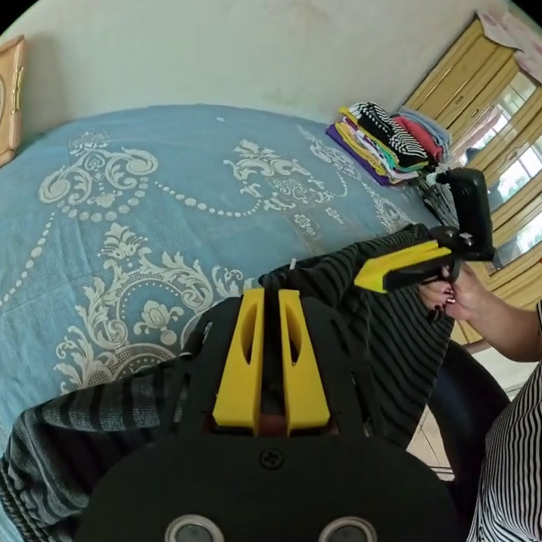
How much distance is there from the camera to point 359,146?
0.96 m

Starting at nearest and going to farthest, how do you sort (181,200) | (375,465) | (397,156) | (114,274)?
(375,465) < (114,274) < (181,200) < (397,156)

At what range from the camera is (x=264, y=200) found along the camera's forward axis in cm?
49.9

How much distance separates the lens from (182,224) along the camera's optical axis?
0.38 m

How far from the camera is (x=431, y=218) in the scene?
3.614 ft

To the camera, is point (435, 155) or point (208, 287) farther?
point (435, 155)

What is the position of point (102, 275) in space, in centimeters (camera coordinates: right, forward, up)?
(-26.0, 26.9, 0.2)

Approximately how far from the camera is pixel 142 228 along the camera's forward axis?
33.8 cm

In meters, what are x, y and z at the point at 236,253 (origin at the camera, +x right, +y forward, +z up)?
(-0.063, 0.386, 0.033)

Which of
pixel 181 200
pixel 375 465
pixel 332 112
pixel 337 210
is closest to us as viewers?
pixel 375 465

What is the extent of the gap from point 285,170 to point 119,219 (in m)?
0.48

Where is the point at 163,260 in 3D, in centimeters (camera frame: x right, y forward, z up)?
(-17.5, 32.4, 2.2)

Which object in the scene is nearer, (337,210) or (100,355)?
(100,355)

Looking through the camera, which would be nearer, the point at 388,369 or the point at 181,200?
the point at 388,369

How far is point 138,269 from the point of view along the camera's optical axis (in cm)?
29.9

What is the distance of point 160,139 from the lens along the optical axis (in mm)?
488

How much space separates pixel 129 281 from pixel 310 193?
52.2 centimetres

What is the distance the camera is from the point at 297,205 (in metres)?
0.54

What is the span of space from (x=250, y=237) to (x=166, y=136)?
0.42 m

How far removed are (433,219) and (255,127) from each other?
3.857 feet

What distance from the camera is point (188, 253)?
348 millimetres

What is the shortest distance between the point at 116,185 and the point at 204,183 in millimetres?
195

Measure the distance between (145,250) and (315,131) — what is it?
107.2 cm
